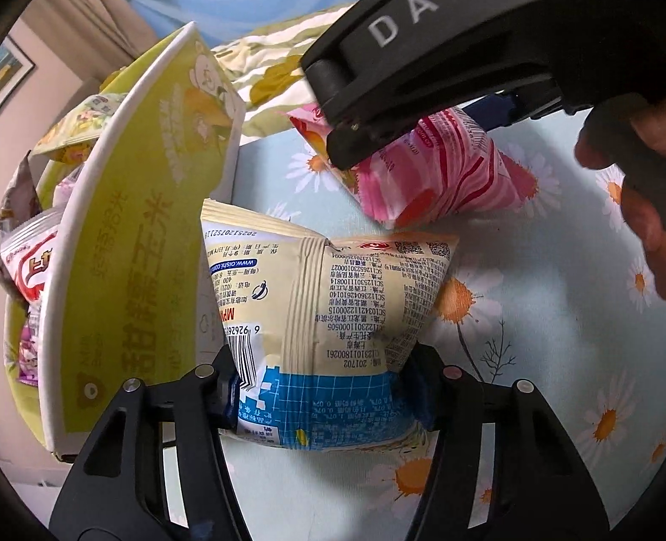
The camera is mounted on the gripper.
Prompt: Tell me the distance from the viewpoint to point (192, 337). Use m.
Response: approximately 0.130 m

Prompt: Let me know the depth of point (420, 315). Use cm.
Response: approximately 8.7 cm

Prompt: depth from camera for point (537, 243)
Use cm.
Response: approximately 12.1 cm

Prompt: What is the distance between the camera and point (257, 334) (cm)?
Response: approximately 7.6 cm

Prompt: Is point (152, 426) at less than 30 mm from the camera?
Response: no

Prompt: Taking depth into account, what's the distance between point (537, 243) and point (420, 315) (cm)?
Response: approximately 10.3 cm

